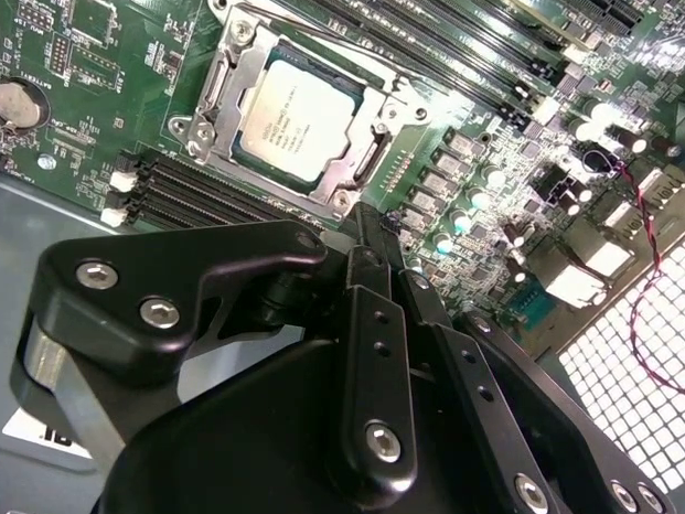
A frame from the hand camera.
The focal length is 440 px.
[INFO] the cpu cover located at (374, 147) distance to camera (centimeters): 20
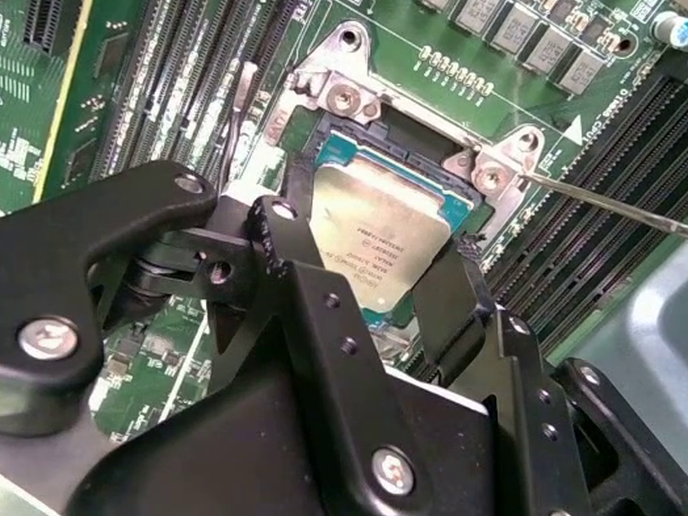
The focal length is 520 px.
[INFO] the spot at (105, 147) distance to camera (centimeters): 14
